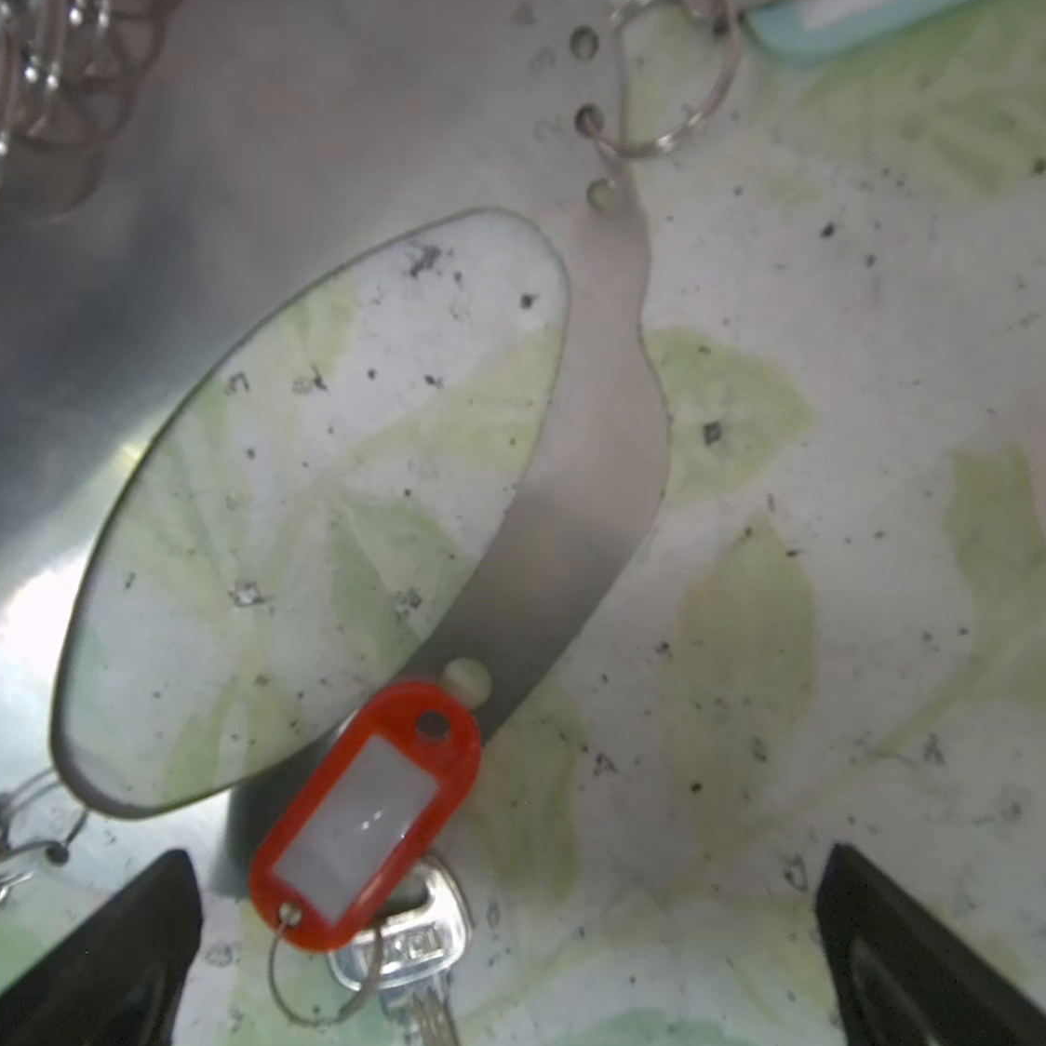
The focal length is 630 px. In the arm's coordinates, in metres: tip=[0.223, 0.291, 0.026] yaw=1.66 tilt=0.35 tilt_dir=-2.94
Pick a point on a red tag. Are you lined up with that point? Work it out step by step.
Red tag: at (367, 816)
Where the gripper would land: (502, 828)
Error right in the image ~ -0.022 m
Error up in the image ~ 0.005 m
Image right, in the arm's axes = (cos(yaw), sin(yaw)) = (cos(1.66), sin(1.66)) = (-0.089, 0.996)
Image up, in the arm's axes = (-sin(yaw), cos(yaw)) = (-0.996, -0.089)
Move = error right * image right + error up * image up = -0.022 * (-0.089, 0.996) + 0.005 * (-0.996, -0.089) = (-0.003, -0.022) m
New position = tip + move = (0.223, 0.291) + (-0.003, -0.022) = (0.220, 0.269) m
Distance to move = sqrt((-0.003)**2 + (-0.022)**2) = 0.022 m
Lined up (within 0.02 m)? 0.022 >= 0.02, so no
